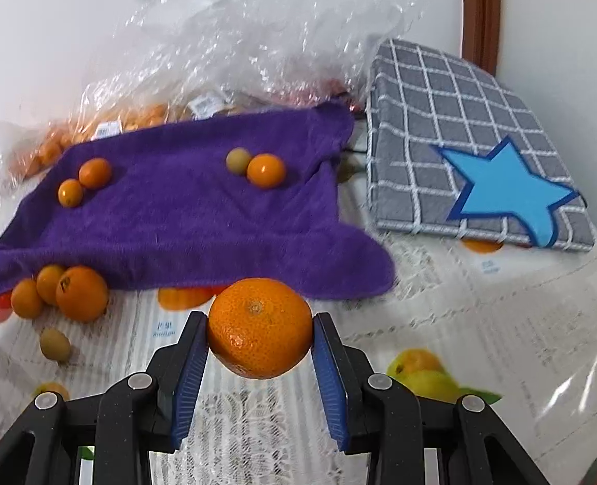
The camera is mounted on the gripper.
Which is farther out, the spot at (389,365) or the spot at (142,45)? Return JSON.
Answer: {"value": "spot at (142,45)"}
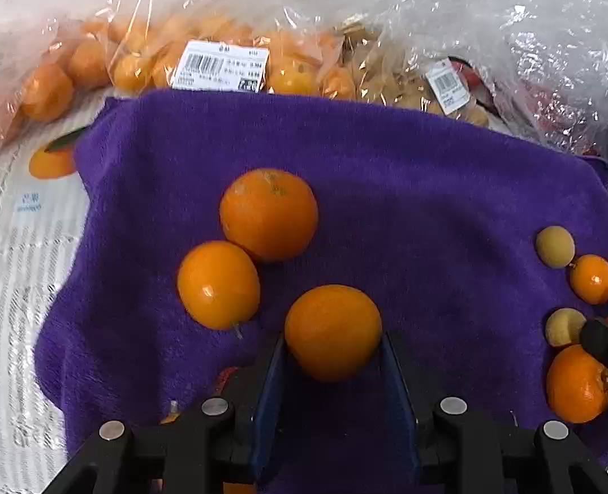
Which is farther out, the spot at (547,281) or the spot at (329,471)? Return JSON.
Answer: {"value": "spot at (547,281)"}
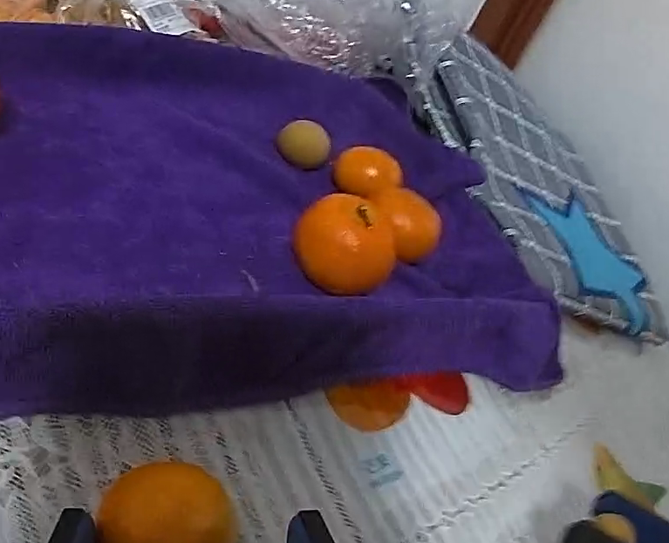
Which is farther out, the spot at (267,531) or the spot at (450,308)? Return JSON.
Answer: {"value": "spot at (450,308)"}
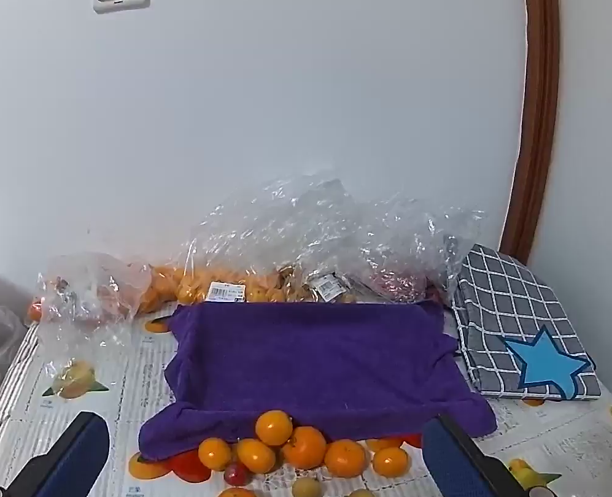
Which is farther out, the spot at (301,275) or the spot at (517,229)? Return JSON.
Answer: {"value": "spot at (517,229)"}
